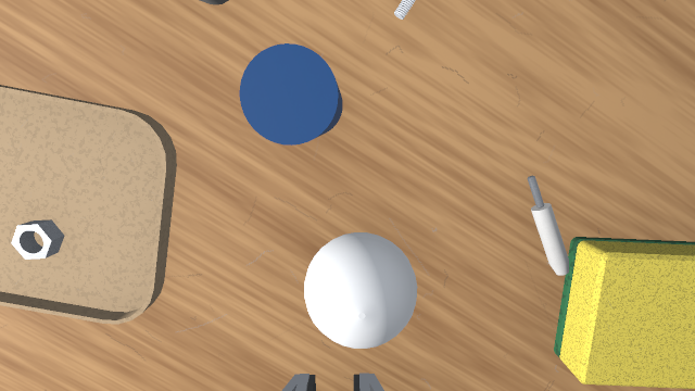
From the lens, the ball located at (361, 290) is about 17 centimeters away.
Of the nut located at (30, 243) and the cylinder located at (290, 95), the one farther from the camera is the nut.
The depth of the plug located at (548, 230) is 21 centimeters.
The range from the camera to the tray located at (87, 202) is 22 centimeters.
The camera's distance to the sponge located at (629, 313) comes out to 20 centimeters.
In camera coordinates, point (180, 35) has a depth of 20 centimeters.
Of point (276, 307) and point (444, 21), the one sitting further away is point (276, 307).
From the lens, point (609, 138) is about 21 centimeters away.
